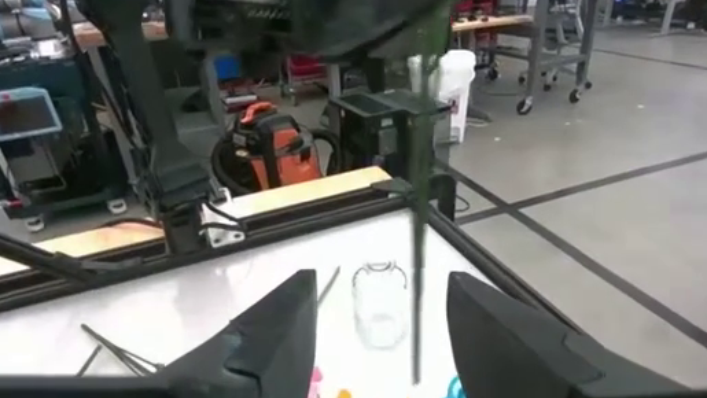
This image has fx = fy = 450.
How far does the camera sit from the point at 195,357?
2.4in

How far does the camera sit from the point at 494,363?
3.1in

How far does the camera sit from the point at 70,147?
96.2in

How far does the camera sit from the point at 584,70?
150.4in

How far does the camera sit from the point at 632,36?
218.5in

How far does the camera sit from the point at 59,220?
98.3in

